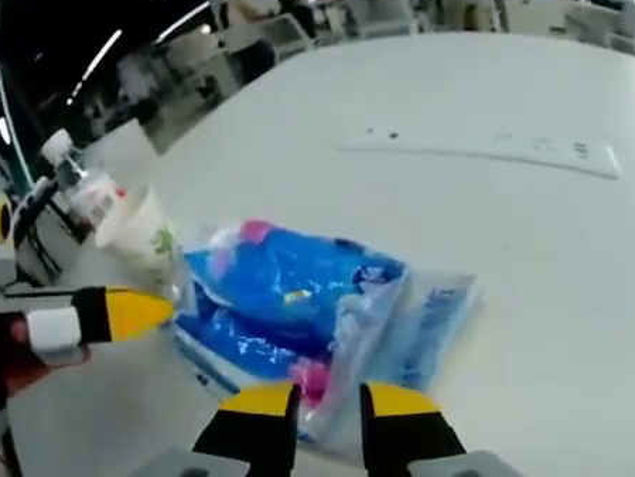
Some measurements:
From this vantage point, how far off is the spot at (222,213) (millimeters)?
approximately 308 mm
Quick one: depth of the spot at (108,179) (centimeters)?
approximately 23.8 cm
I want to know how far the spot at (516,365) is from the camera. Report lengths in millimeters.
approximately 119 mm
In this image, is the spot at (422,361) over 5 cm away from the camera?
yes
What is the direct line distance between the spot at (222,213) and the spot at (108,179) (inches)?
approximately 5.1 in
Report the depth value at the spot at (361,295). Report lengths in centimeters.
approximately 15.3 cm
